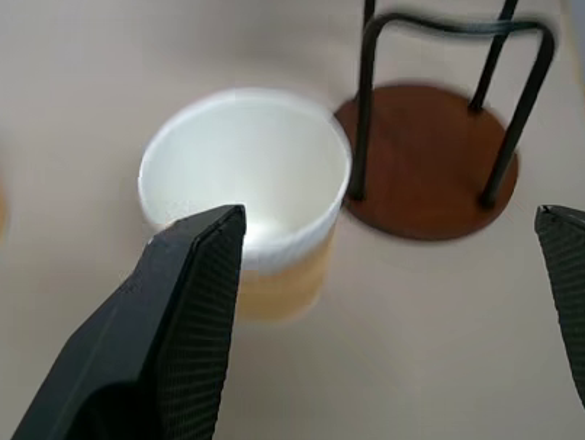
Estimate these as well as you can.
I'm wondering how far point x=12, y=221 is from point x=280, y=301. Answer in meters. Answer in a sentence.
The segment joining point x=280, y=301 and point x=12, y=221 has a length of 0.151m.
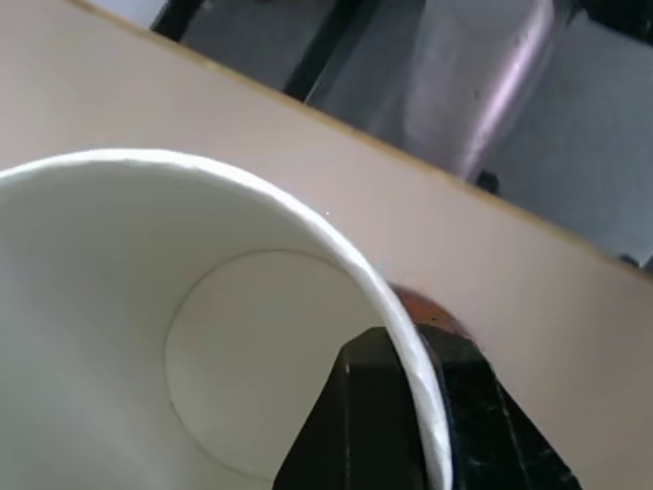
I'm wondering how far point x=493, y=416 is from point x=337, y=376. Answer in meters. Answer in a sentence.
The segment joining point x=337, y=376 and point x=493, y=416 has a length of 0.017m.
